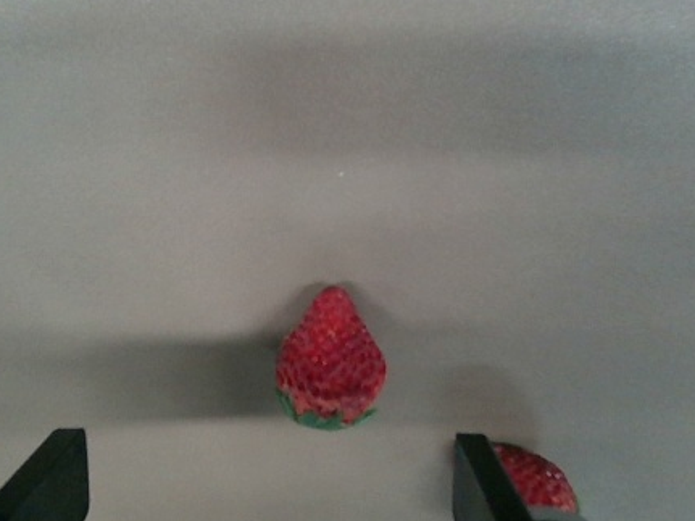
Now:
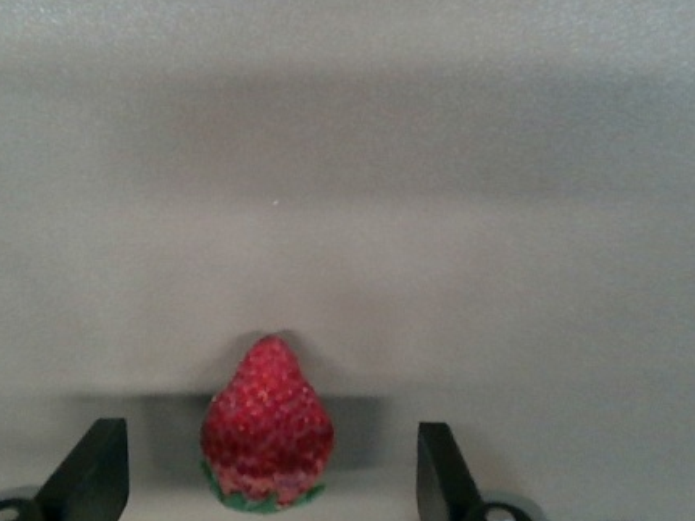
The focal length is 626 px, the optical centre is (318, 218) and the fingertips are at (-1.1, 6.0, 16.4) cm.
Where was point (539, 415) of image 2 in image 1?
[553, 357]
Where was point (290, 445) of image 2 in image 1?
[355, 374]
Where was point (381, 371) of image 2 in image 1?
[423, 316]
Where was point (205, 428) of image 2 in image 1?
[281, 360]
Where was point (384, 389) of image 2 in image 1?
[425, 331]
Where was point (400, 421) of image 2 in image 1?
[438, 359]
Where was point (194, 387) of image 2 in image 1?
[266, 328]
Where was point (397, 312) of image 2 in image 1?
[438, 266]
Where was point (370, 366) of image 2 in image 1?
[414, 312]
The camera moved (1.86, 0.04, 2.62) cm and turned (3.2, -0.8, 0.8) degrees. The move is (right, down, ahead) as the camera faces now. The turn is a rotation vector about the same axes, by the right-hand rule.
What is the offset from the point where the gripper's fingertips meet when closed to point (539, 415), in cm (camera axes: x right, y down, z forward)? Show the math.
In image 1: (553, 357)
Lens distortion: small
Corrected for the turn = (553, 357) rotated by (-3.2, 0.8, -0.8) degrees = (569, 392)
Disparity in x = 569 − 539 = 30 px
Pixels from centre = 569 − 318 = 251 px
Depth = (focal length × move right − pixels from centre × move ahead) ÷ disparity = (626 × 1.86 − 251 × 2.62) ÷ 30 = (1164.36 − 657.62) ÷ 30 = 506.74 ÷ 30 = 16.9 cm
Right of the camera = (x − centre x) × depth ÷ focal length = (539 − 318) × 16.9 ÷ 626 = 6.0 cm
Down from the camera = (y − centre y) × depth ÷ focal length = (415 − 218) × 16.9 ÷ 626 = 5.3 cm
Offset = (right, down, depth) − fingertips = (6.0, 5.3, 16.9) − (-1.1, 6.0, 16.4) = (7.1, -0.7, 0.5) cm
Is that point where the fingertips would close? no
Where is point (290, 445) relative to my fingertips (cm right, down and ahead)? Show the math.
In image 1: (355, 374)
Lens distortion: small
Corrected for the turn = (355, 374) rotated by (-3.2, 0.8, -0.8) degrees = (367, 411)
Disparity in x = 367 − 290 = 77 px
Pixels from centre = 367 − 318 = 49 px
Depth = (focal length × move right − pixels from centre × move ahead) ÷ disparity = (626 × 1.86 − 49 × 2.62) ÷ 77 = (1164.36 − 128.38) ÷ 77 = 1035.98 ÷ 77 = 13.5 cm
Right of the camera = (x − centre x) × depth ÷ focal length = (290 − 318) × 13.5 ÷ 626 = -0.6 cm
Down from the camera = (y − centre y) × depth ÷ focal length = (445 − 218) × 13.5 ÷ 626 = 4.9 cm
Offset = (right, down, depth) − fingertips = (-0.6, 4.9, 13.5) − (-1.1, 6.0, 16.4) = (0.5, -1.1, -2.9) cm
Is that point where the fingertips would close? maybe
